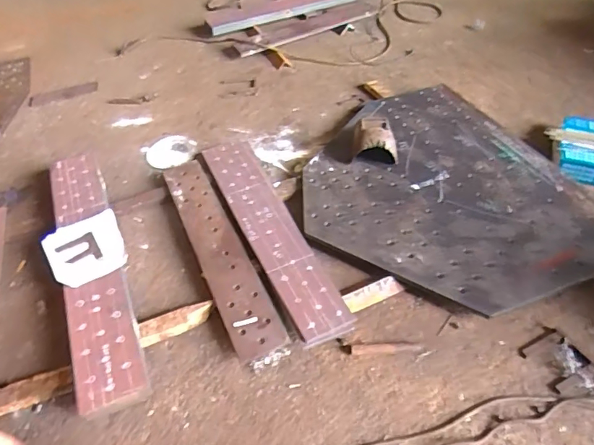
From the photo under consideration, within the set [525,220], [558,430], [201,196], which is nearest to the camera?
[558,430]

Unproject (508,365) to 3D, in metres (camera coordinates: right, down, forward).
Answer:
(0.640, 0.432, 1.452)

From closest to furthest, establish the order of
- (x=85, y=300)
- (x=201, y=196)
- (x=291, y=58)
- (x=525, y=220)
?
(x=85, y=300) < (x=525, y=220) < (x=201, y=196) < (x=291, y=58)

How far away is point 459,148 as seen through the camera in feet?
6.647

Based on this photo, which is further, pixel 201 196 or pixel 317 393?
pixel 201 196

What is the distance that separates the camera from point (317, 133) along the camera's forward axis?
228.0cm

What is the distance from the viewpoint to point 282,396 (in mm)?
1443

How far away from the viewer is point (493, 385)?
55.82 inches

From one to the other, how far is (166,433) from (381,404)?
2.089 feet

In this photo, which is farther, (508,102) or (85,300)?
(508,102)

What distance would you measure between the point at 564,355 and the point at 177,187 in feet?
5.031

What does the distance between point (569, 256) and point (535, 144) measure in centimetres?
64.6

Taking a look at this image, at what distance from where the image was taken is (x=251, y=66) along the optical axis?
8.687ft

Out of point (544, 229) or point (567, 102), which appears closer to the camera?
point (544, 229)

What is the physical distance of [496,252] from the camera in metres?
1.645

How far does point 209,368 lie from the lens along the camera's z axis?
1.517m

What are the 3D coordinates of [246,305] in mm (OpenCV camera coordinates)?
(-171, 278, 1563)

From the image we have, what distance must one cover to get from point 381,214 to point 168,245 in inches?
33.82

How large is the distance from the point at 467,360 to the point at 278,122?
1.470m

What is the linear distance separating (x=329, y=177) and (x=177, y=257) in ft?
2.300

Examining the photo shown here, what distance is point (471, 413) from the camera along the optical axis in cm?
136.4

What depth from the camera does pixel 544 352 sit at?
1458mm

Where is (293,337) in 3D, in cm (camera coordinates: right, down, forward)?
(-1.4, 36.9, 151.3)
